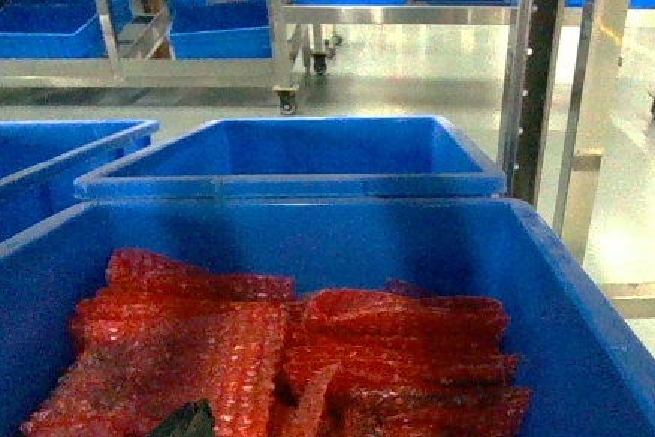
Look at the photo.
gripper to the blue crate @ (x=609, y=404): go left or go right?
=> Right
depth of the blue crate @ (x=609, y=404)
A rough figure will do.
=> ~245 millimeters
